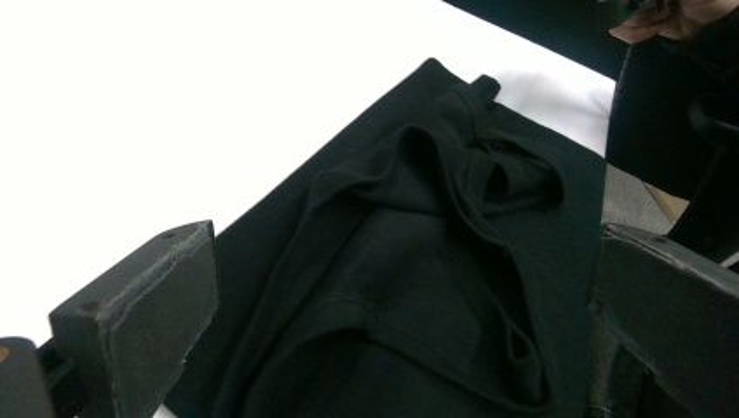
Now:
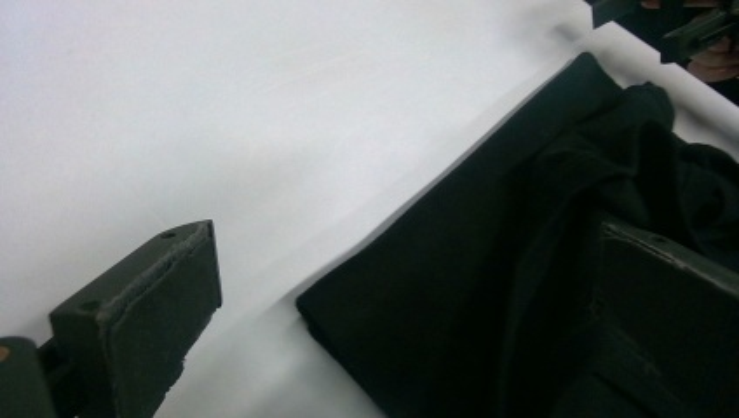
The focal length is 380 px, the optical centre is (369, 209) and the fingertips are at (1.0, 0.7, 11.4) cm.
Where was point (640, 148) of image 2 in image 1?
[398, 155]
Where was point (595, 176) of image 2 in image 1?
[332, 190]
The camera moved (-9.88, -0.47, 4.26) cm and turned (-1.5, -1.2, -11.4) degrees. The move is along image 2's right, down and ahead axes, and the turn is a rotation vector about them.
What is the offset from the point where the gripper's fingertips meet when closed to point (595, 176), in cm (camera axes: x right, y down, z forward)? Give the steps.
Match in image 1: (332, 190)
Lens distortion: small
Without the rotation = (332, 190) rotated by (1.5, 1.2, 11.4) degrees = (345, 174)
Parallax in x = 345 − 595 = -250 px
Pixels from centre = 345 − 369 = -24 px
Depth = (focal length × move right − pixels from centre × move ahead) / parallax = (380 × (-9.88) − (-24) × 4.26) / (-250) = (-3754.4 − (-102.24)) / (-250) = -3652.16 / (-250) = 14.6 cm
Right of the camera = (x − centre x) × depth / focal length = (595 − 369) × 14.6 / 380 = 8.7 cm
Down from the camera = (y − centre y) × depth / focal length = (176 − 209) × 14.6 / 380 = -1.3 cm
Offset = (right, down, depth) − fingertips = (8.7, -1.3, 14.6) − (1.0, 0.7, 11.4) = (7.7, -2.0, 3.2) cm
Would closing now pinch that exact spot? no
